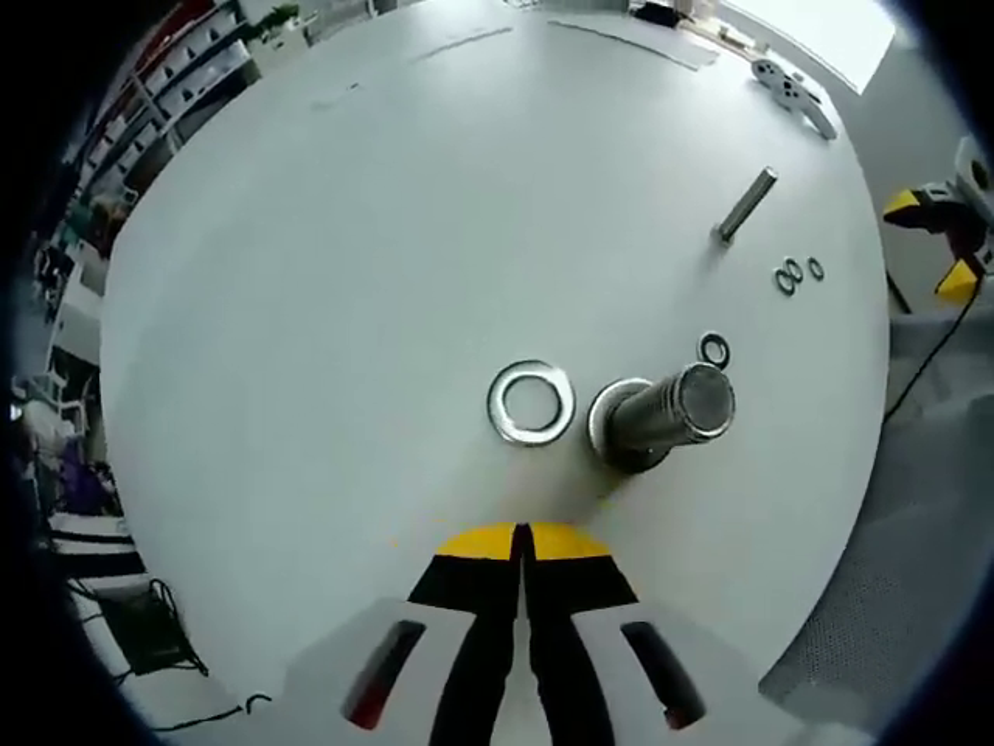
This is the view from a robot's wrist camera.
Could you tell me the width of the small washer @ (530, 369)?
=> roughly 3.6 centimetres
